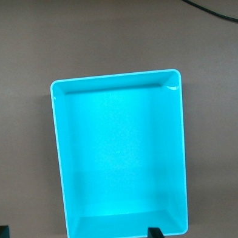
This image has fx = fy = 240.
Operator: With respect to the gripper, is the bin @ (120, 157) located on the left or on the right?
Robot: right
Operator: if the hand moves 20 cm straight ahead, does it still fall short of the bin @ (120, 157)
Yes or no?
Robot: yes
